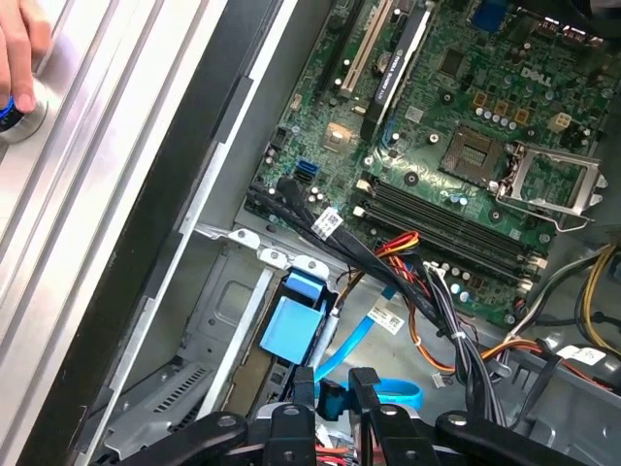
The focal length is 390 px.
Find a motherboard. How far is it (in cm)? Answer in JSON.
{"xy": [419, 101], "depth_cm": 32.5}
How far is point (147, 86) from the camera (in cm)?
35.4
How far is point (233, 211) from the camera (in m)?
0.311
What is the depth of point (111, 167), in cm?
35.3
